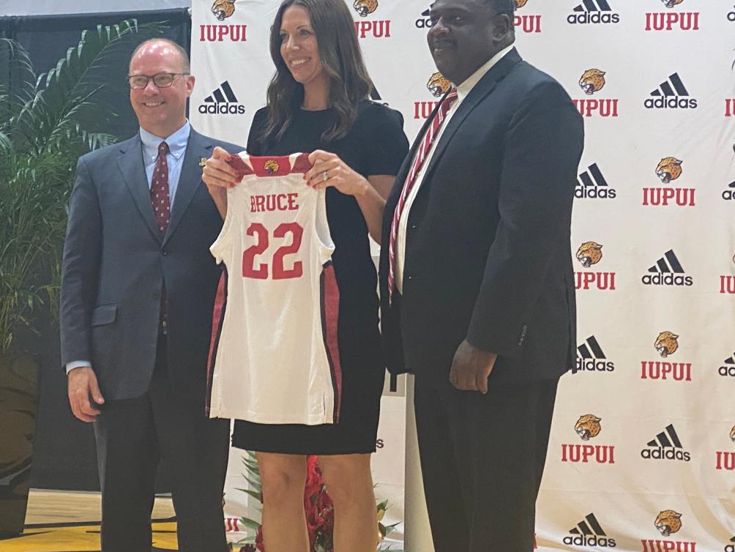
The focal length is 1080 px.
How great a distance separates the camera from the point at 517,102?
88.4 inches

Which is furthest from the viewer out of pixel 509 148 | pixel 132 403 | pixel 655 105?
pixel 655 105

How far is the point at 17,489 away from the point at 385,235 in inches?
122

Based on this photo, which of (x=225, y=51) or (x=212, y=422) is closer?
(x=212, y=422)

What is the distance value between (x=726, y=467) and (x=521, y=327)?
2877 millimetres

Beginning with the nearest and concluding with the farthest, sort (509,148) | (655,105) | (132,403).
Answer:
(509,148) → (132,403) → (655,105)

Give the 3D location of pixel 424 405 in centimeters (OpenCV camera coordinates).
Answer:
(13, 29, 241)

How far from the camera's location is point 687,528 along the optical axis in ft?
15.6

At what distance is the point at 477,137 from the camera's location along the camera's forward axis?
7.52 ft

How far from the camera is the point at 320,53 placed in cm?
269

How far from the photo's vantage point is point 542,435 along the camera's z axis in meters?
2.30

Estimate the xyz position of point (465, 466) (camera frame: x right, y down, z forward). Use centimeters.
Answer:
(20, 40, 228)

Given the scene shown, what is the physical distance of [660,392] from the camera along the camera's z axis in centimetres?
479

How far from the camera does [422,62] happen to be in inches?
198

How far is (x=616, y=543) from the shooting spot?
190 inches

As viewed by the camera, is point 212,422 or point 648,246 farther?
point 648,246

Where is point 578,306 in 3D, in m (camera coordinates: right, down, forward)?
(0.95, 0.14, 4.89)

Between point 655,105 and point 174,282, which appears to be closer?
point 174,282

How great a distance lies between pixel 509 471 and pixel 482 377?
203mm

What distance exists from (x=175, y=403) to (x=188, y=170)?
656 mm

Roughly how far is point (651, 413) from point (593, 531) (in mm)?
583

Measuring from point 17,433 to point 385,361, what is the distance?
2873 millimetres

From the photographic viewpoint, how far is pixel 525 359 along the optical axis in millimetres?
2209
